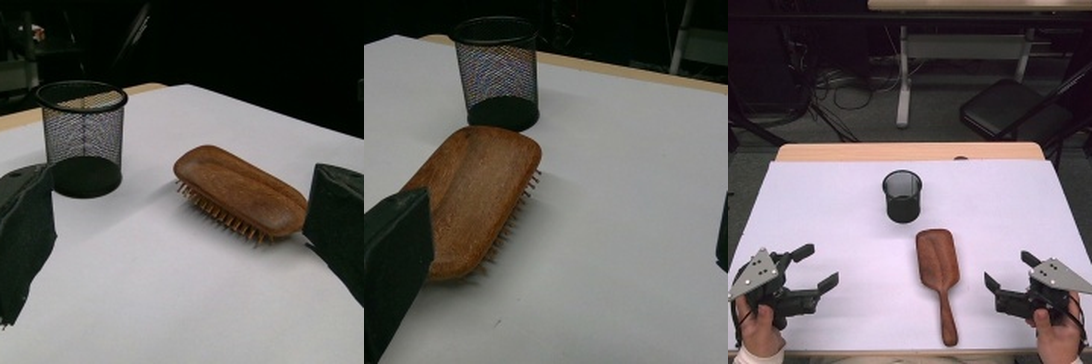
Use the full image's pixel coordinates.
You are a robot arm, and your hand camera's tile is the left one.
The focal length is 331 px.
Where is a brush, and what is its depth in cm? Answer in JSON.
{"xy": [240, 188], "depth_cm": 30.5}
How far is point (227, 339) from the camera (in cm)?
22.7
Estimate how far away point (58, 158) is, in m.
0.326
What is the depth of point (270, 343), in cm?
22.7
